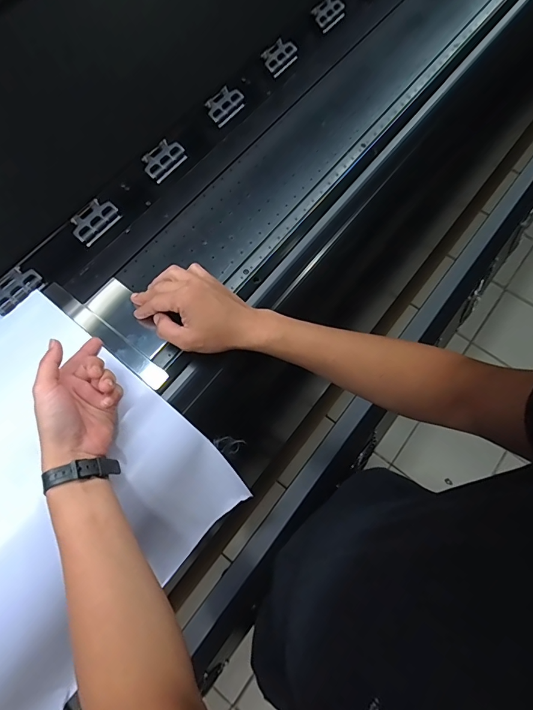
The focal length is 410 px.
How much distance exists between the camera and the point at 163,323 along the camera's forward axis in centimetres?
47.2

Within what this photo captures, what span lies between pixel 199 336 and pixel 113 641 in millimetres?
287

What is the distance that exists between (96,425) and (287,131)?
50.9 cm

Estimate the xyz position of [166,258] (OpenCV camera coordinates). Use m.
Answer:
(-0.138, -0.132, 0.544)

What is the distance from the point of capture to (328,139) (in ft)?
2.05

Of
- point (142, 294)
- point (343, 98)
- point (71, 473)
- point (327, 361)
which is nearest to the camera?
point (71, 473)

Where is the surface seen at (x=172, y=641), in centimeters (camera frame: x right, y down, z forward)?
(-7.8, 23.4, 33.3)

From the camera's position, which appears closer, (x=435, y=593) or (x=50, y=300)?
(x=435, y=593)

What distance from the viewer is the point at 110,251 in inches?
21.51

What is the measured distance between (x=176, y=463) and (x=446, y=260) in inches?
71.75

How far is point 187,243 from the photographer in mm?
551

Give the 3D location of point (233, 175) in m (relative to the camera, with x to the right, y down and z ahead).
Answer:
(-0.051, -0.268, 0.596)

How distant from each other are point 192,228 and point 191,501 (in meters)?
0.36

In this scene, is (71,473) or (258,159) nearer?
(71,473)

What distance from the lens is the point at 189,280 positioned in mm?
469

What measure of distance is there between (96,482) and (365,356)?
299 millimetres

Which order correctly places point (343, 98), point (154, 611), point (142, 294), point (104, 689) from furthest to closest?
point (343, 98)
point (142, 294)
point (154, 611)
point (104, 689)

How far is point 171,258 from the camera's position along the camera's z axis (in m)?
0.54

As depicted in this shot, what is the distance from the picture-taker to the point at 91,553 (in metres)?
0.35

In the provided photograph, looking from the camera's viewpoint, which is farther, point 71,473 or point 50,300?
point 50,300

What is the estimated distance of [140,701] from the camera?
0.29m

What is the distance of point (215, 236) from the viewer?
558 millimetres

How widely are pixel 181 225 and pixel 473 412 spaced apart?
430 millimetres
